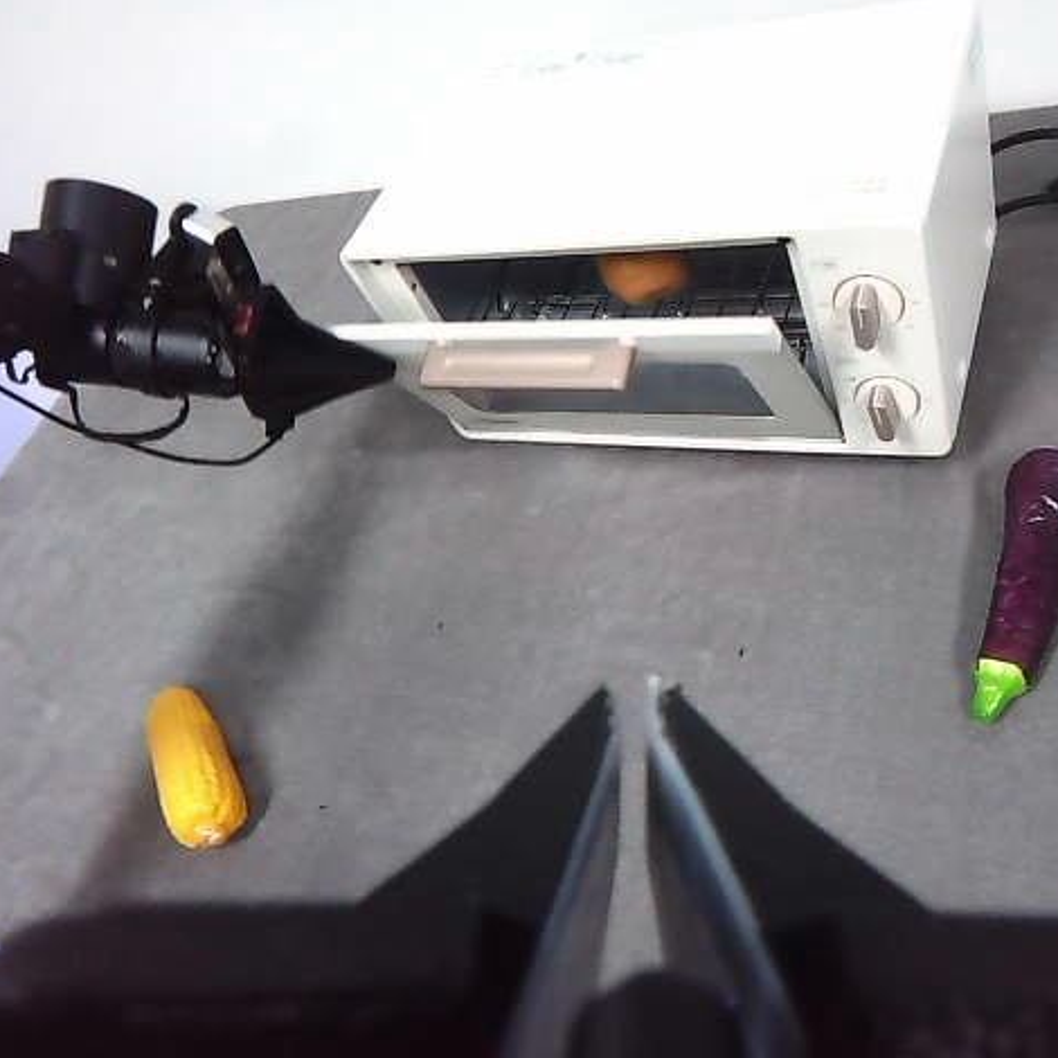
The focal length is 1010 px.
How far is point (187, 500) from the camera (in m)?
0.84
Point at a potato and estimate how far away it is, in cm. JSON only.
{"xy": [647, 278], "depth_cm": 60.3}
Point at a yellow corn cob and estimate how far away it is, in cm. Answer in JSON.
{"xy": [194, 766], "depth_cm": 63.0}
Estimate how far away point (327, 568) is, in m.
0.75
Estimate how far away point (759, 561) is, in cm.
64.4
